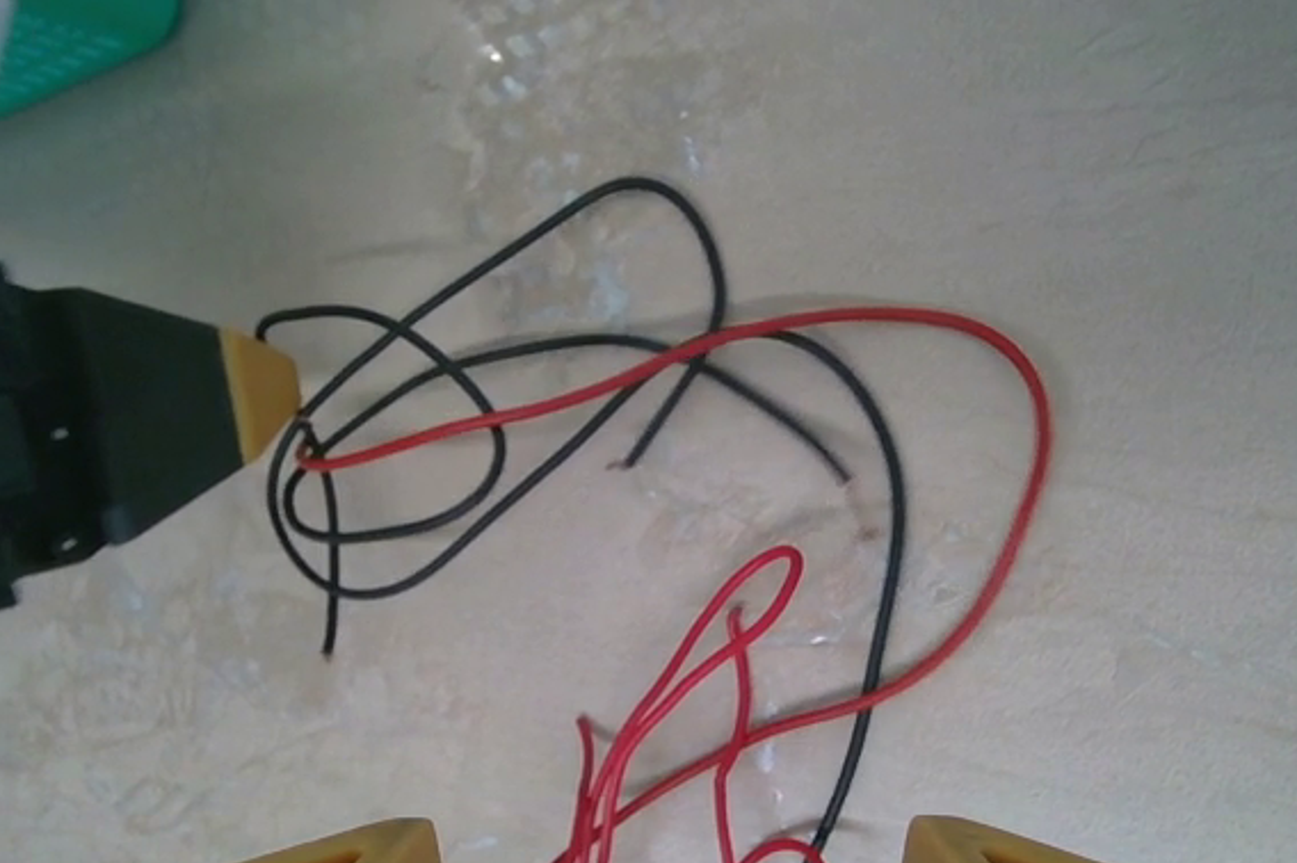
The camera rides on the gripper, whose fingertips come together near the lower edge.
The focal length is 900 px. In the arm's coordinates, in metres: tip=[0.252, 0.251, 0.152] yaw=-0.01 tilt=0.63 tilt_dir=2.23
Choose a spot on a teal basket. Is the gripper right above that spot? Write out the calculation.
Teal basket: pixel (69, 37)
Spot straight below the gripper: (910, 681)
Error right in the picture ~ -0.266 m
Error up in the picture ~ 0.203 m
Picture right, in the arm's axes = (cos(yaw), sin(yaw)) = (cos(-0.01), sin(-0.01)) = (1.000, -0.010)
Picture up, in the arm's axes = (-sin(yaw), cos(yaw)) = (0.010, 1.000)
Move = error right * picture right + error up * picture up = -0.266 * (1.000, -0.010) + 0.203 * (0.010, 1.000) = (-0.264, 0.206) m
New position = tip + move = (0.252, 0.251) + (-0.264, 0.206) = (-0.012, 0.457) m
Length of the move = sqrt((-0.264)**2 + 0.206**2) = 0.335 m
Lined up (within 0.02 m)? 0.335 >= 0.02, so no
